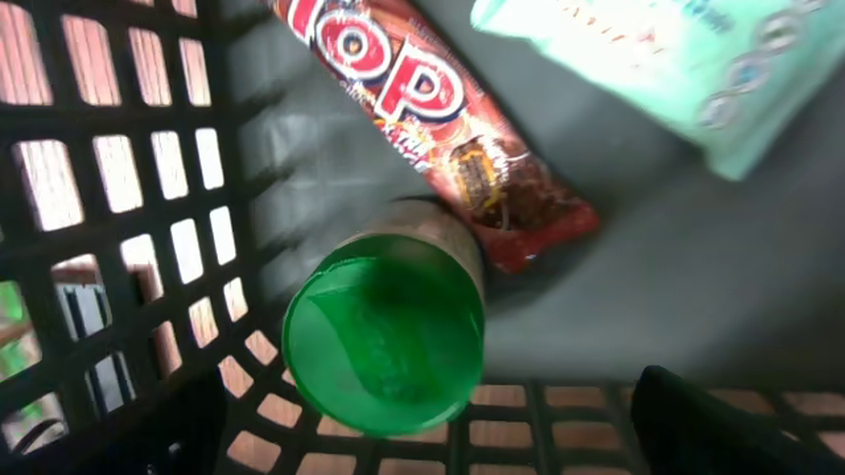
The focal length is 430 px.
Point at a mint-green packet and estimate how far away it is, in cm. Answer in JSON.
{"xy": [660, 60], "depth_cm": 16.2}
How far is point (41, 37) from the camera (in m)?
0.120
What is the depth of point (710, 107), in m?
0.168
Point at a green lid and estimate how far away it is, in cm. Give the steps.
Location: (384, 334)
Opposite edges: (343, 424), (433, 245)
Size in pixels = sqrt((433 - 343)^2 + (424 - 245)^2) = 200 px
Real size: about 6.8 cm
Depth = focal length * real size / size in pixels = 430 * 6.8 / 200 = 14.6 cm
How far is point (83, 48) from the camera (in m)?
0.131
